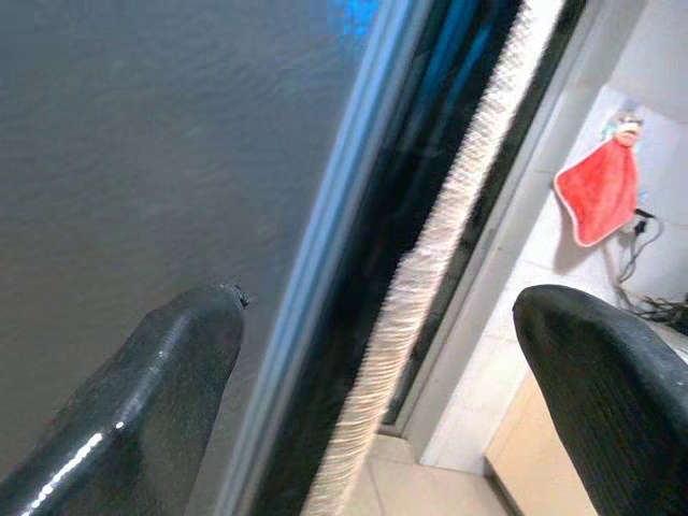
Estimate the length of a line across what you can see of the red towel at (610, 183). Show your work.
Actual size: about 19.0 cm
Edges: (585, 157), (636, 210)
Apparent size = sqrt((636 - 585)^2 + (210 - 157)^2) = 74 px
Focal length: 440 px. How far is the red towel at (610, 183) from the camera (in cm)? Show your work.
Distance from the camera = focal length * actual size / apparent size = 440 * 19.0 / 74 = 113.0 cm
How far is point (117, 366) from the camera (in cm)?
6.4
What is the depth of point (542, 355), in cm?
8.8
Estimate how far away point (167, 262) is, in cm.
10.4
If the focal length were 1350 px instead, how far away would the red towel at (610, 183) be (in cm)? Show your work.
Distance from the camera = focal length * actual size / apparent size = 1350 * 19.0 / 74 = 346.6 cm
